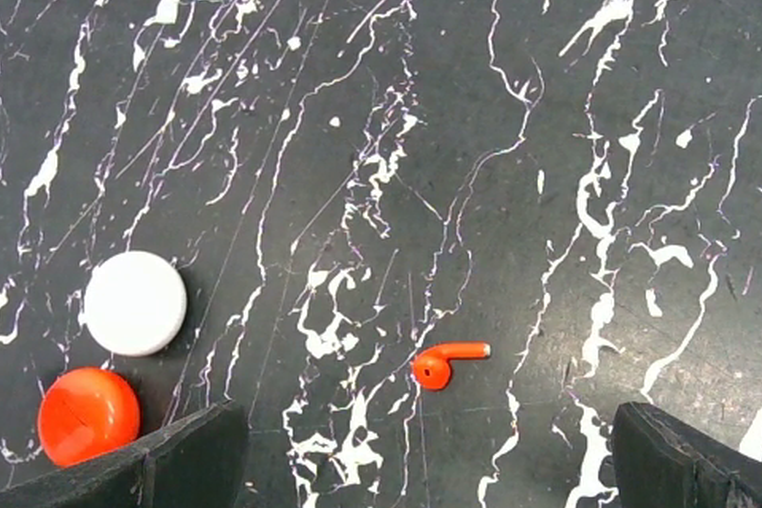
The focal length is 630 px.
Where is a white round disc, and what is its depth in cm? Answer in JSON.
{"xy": [134, 301], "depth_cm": 29.0}
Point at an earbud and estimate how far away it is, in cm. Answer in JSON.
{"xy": [431, 368], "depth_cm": 25.4}
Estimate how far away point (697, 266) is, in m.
0.244
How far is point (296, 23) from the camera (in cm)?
30.2
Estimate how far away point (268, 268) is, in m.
0.291
